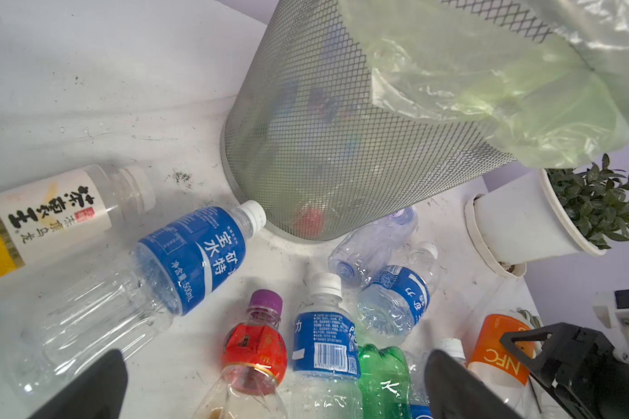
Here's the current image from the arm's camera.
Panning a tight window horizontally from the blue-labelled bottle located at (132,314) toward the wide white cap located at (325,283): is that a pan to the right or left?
right

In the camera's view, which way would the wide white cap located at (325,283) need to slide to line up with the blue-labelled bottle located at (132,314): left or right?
left

